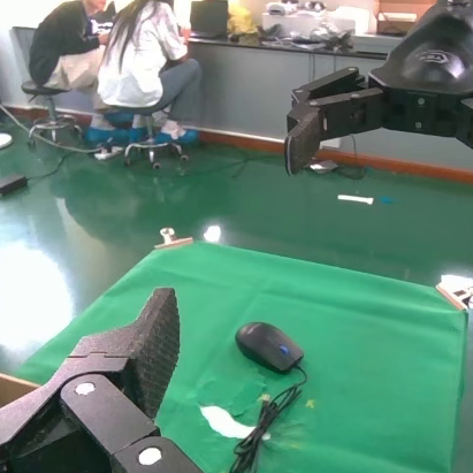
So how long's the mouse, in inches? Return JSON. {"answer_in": 3.9}
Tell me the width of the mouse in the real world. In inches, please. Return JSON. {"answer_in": 2.2}
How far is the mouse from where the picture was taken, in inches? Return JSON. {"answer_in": 27.6}
